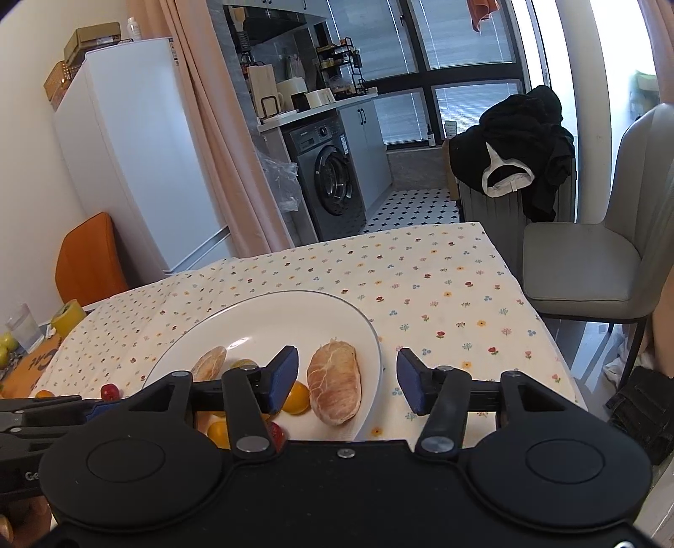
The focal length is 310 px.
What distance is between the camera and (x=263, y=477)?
0.047 metres

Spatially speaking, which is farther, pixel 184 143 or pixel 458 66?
pixel 458 66

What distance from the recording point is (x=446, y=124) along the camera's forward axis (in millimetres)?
2270

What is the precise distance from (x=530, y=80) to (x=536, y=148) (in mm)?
1468

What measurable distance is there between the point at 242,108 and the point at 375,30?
169.2 centimetres

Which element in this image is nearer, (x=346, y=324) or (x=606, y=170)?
(x=346, y=324)

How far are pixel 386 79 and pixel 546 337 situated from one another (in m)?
2.691

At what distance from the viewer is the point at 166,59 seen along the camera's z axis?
822mm

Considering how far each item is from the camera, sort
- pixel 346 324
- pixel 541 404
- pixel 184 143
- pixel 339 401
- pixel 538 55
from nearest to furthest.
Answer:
pixel 541 404, pixel 339 401, pixel 346 324, pixel 184 143, pixel 538 55

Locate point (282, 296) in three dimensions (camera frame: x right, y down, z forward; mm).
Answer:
(-59, 17, 289)

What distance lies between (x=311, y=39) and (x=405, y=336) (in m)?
2.870

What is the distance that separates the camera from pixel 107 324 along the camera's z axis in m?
0.428

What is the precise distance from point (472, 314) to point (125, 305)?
559mm

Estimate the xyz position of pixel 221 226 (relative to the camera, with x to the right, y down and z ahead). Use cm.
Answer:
(-50.1, -21.0, 118.0)

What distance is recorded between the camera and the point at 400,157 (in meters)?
2.534

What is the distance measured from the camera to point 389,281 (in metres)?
0.334

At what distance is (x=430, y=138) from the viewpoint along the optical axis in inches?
93.77

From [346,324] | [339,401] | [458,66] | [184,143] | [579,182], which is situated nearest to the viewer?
[339,401]

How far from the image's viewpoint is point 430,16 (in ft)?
5.813

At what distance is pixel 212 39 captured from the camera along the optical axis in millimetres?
899

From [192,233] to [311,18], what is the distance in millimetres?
2009

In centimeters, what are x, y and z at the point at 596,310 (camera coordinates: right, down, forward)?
(60.7, 7.7, 58.3)

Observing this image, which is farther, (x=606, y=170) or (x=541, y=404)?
(x=606, y=170)
